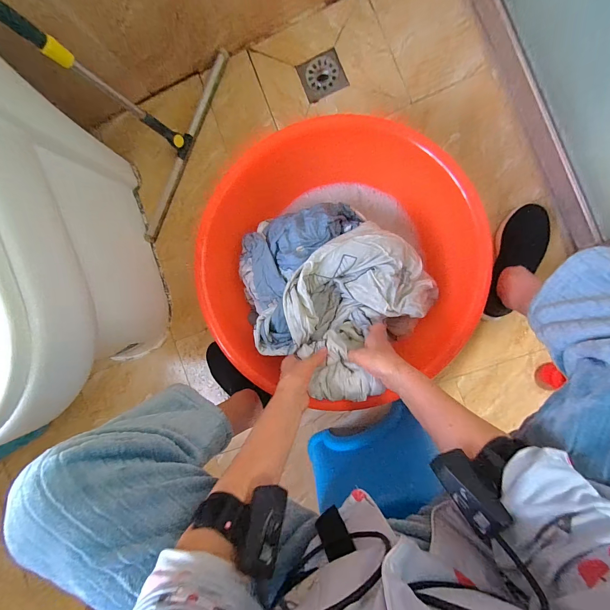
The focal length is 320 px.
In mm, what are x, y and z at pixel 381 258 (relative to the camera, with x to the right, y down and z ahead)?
(136, -83, 567)

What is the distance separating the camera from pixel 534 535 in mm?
261

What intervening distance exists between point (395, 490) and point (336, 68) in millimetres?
889

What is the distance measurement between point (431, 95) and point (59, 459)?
89.4 centimetres

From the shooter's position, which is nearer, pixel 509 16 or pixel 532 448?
pixel 532 448

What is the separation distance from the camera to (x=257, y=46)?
0.78 metres

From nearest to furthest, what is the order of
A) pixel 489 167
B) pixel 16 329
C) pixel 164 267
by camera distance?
pixel 16 329
pixel 489 167
pixel 164 267

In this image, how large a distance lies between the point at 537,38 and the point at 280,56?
1.739ft

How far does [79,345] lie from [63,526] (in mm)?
268

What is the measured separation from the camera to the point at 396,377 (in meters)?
0.42

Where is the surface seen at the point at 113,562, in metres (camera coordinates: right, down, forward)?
(-0.185, 0.248, 0.306)

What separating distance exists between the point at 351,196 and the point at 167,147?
499 mm

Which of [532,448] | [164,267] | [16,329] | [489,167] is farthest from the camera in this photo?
[164,267]

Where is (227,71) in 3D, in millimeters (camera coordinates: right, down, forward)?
(-191, -576, 785)

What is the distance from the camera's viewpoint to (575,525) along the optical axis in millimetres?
245

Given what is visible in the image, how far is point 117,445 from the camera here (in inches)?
13.96

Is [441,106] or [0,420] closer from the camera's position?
[0,420]

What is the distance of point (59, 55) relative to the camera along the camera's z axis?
522 mm

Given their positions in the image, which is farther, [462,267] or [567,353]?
[462,267]

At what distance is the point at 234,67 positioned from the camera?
0.78m

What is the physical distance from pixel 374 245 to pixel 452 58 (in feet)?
1.59

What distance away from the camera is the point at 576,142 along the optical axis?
1.938ft

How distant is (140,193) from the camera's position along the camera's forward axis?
0.82 metres
